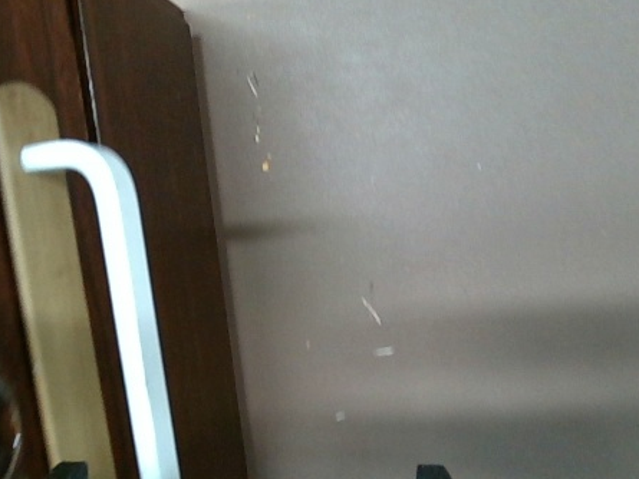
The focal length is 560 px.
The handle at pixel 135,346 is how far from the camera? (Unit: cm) 16.6 centimeters
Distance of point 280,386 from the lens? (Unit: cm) 33.0 centimeters
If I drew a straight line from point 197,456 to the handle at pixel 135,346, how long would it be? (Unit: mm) 124 millimeters
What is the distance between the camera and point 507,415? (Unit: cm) 30.3 centimeters
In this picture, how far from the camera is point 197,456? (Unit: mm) 265 millimeters
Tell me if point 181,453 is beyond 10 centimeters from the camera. yep
